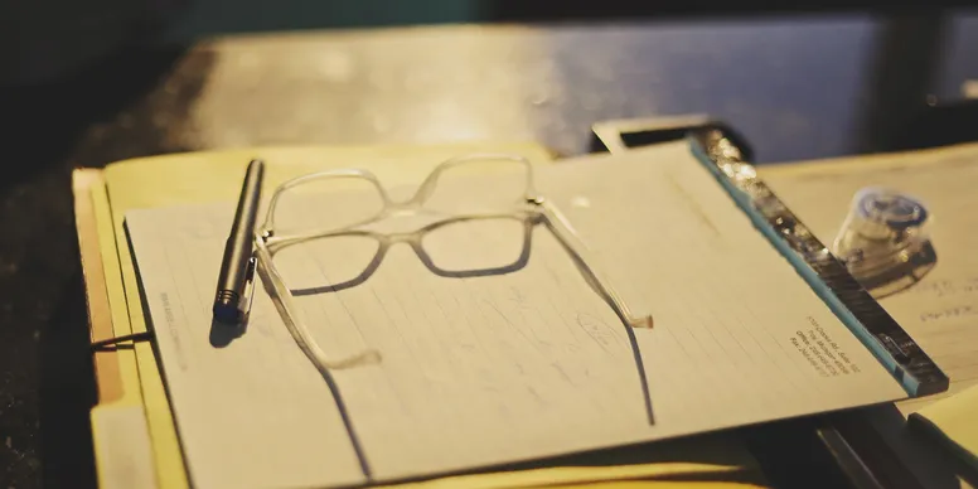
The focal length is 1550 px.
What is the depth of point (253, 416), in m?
0.65
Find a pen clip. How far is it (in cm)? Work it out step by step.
Location: (250, 291)
Opposite edges: (242, 324), (253, 256)
Size in the image = √((253 − 242)² + (324 − 256)²) = 69 px
Physical size ≈ 3.2 cm
Distance = focal length × physical size ÷ size in the image = 1550 × 3.2 ÷ 69 = 71.9 cm
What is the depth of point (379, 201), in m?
0.81
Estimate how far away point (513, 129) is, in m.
1.03
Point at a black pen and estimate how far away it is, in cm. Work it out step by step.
Location: (240, 250)
Opposite edges: (224, 323), (257, 160)
Size in the image = √((257 − 224)² + (323 − 160)²) = 166 px
Physical size ≈ 8.0 cm
Distance = focal length × physical size ÷ size in the image = 1550 × 8.0 ÷ 166 = 74.7 cm
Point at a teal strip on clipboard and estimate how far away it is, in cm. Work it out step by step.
Location: (819, 265)
Opposite edges: (696, 131), (935, 391)
Size in the image = √((935 − 696)² + (391 − 131)²) = 353 px
Physical size ≈ 17.3 cm
Distance = focal length × physical size ÷ size in the image = 1550 × 17.3 ÷ 353 = 76.0 cm
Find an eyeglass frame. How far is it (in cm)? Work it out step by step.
Location: (403, 207)
Opposite edges: (256, 260), (574, 233)
Size in the image = √((574 − 256)² + (260 − 233)²) = 319 px
Physical size ≈ 15.7 cm
Distance = focal length × physical size ÷ size in the image = 1550 × 15.7 ÷ 319 = 76.3 cm
